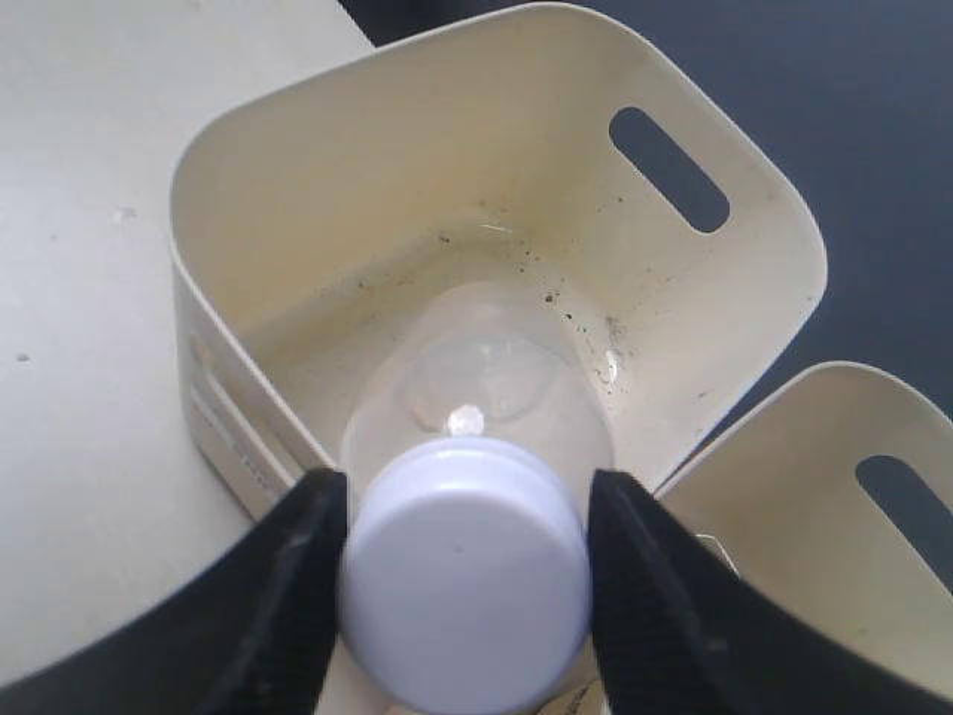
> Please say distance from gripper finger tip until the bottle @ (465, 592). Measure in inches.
That's about 0.8 inches.
